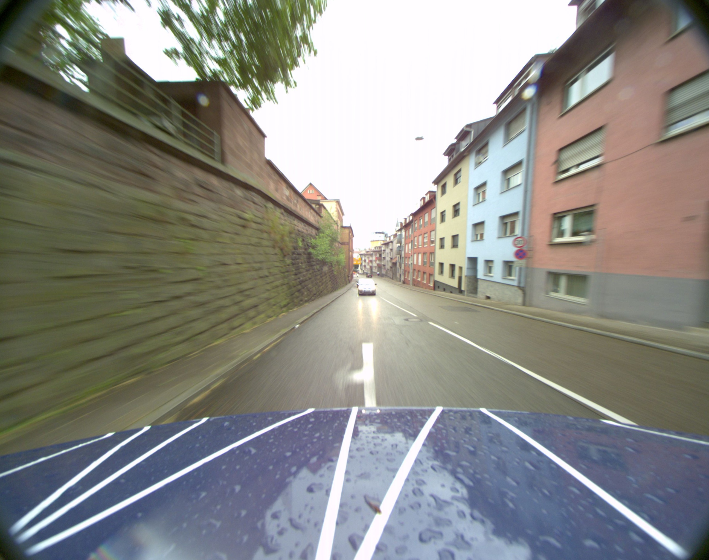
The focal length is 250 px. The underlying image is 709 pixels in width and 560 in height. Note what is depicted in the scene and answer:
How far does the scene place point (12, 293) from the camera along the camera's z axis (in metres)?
2.60

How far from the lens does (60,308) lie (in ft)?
9.81

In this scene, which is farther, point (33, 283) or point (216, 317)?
point (216, 317)

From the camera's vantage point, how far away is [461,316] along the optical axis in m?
10.7

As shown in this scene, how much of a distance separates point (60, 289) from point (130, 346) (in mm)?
1149

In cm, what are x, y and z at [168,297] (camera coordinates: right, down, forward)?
(-344, 27, 456)

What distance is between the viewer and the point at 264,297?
8862mm

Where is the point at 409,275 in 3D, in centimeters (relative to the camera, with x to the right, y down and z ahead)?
(1060, -149, 4886)

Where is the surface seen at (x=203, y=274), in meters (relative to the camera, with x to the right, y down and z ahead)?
(-3.52, -0.20, 5.74)

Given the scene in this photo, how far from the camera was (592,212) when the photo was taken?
9.71 m

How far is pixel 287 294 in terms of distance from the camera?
449 inches

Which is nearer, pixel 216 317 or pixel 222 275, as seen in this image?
pixel 216 317

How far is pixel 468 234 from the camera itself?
20105 mm

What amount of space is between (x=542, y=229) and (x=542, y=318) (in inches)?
191

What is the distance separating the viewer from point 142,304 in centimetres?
407

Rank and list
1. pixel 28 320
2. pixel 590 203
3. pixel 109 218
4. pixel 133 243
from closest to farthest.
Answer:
pixel 28 320
pixel 109 218
pixel 133 243
pixel 590 203

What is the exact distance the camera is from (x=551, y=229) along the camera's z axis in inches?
448

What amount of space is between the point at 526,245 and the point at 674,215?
570cm

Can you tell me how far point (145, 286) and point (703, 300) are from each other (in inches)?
498

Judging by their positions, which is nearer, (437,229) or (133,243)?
(133,243)

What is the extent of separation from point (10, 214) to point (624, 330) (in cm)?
1315

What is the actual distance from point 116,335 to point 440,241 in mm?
28101

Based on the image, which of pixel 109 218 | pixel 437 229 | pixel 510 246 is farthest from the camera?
pixel 437 229
